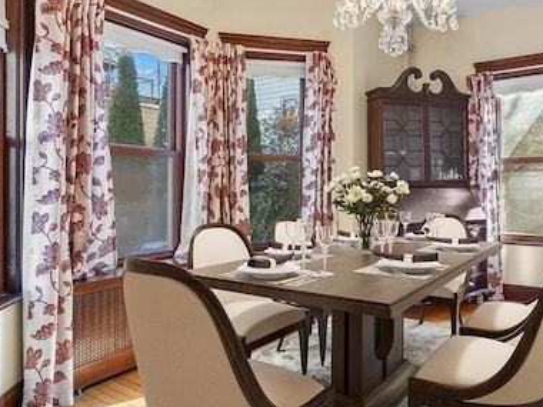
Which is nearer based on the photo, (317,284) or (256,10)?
(317,284)

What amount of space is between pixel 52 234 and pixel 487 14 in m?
4.26

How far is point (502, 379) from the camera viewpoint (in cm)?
148

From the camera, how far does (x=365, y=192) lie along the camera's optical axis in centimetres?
238

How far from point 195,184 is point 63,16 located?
141cm

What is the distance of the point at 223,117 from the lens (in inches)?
148

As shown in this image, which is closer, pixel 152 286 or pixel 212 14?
pixel 152 286

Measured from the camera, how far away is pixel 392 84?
4.56m

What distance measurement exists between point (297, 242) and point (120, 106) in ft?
6.33

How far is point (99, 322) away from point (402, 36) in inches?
96.8

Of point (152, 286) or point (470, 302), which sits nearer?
point (152, 286)

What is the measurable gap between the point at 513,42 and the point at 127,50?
350 cm

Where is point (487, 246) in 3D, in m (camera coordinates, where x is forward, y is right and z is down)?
(2.61, 1.32, 0.26)

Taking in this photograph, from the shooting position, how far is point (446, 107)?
430 centimetres

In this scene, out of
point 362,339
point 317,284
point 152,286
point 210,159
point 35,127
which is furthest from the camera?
point 210,159

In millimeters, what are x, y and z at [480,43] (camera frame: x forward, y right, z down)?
(4367, 2157, -1655)

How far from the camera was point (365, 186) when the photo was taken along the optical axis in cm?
242

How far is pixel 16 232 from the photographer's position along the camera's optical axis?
2.73 meters

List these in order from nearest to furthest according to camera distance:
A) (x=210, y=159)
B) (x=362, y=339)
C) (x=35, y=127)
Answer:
(x=362, y=339)
(x=35, y=127)
(x=210, y=159)

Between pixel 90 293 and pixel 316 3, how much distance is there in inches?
116

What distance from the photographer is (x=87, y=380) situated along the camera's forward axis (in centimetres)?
288

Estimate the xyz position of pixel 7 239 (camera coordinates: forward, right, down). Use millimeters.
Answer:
(2700, -1379, 185)

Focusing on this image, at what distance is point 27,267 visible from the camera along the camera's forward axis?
8.59 ft
